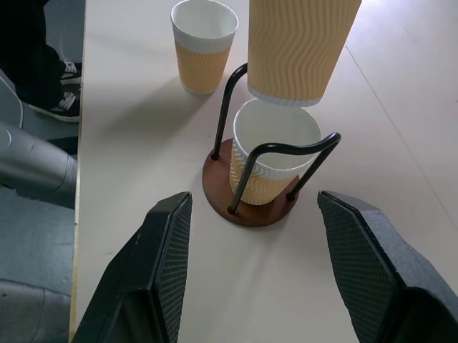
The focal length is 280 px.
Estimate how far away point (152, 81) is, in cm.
36.2
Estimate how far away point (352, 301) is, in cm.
7.7
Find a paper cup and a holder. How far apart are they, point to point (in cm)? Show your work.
Paper cup: at (205, 24), depth ≈ 33.4 cm
Holder: at (245, 214), depth ≈ 28.3 cm
Difference across the image ≈ 22.2 cm
Depth difference = 33.4 - 28.3 = 5.1 cm
Straight-line distance = sqrt(difference across the image^2 + depth difference^2) = sqrt(22.2^2 + 5.1^2) = 22.8 cm
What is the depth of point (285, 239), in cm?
28.6
